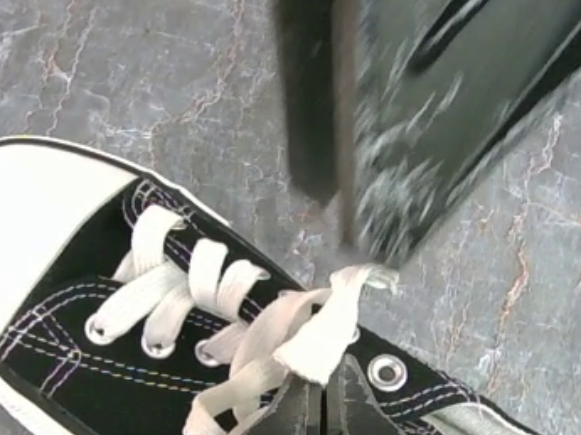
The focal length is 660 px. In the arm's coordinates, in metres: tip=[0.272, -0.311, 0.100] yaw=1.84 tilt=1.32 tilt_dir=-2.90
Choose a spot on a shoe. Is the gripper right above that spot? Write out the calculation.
Shoe: at (128, 327)
Spot straight below the gripper: (328, 372)
Offset right in the picture: about -0.054 m
Offset up in the picture: about 0.024 m
Picture right, in the arm's axes = (cos(yaw), sin(yaw)) = (cos(1.84), sin(1.84)) = (-0.266, 0.964)
Picture up, in the arm's axes = (-sin(yaw), cos(yaw)) = (-0.964, -0.266)
Move = offset right * picture right + offset up * picture up = -0.054 * (-0.266, 0.964) + 0.024 * (-0.964, -0.266) = (-0.009, -0.058) m
Goal = tip + move = (0.272, -0.311) + (-0.009, -0.058) = (0.263, -0.369) m
Length of the move = sqrt((-0.009)^2 + (-0.058)^2) = 0.059 m
Lined up (within 0.02 m)? 0.059 >= 0.02, so no
